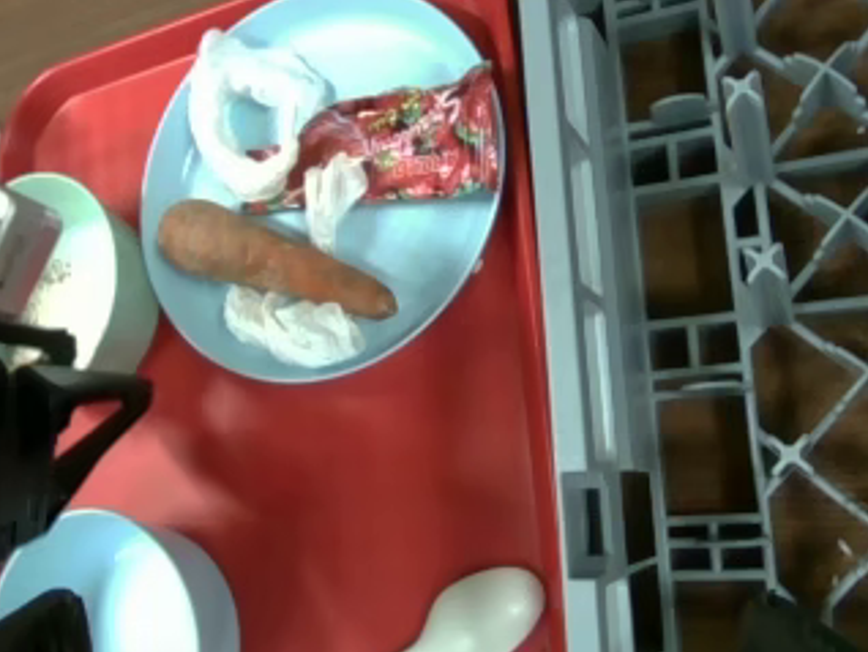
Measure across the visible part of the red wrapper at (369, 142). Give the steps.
True span ≈ 4.5 cm
Edges: (363, 98), (379, 201)
Span in pixels = √((379 - 363)² + (201 - 98)²) = 104 px
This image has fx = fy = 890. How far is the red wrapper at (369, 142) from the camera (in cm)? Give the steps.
Distance from the camera = focal length × true span / span in pixels = 890 × 4.5 / 104 = 38.5 cm
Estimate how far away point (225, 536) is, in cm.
40.4
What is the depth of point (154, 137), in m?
0.462
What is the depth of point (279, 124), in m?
0.404
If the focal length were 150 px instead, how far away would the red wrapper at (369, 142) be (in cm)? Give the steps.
Distance from the camera = focal length × true span / span in pixels = 150 × 4.5 / 104 = 6.5 cm
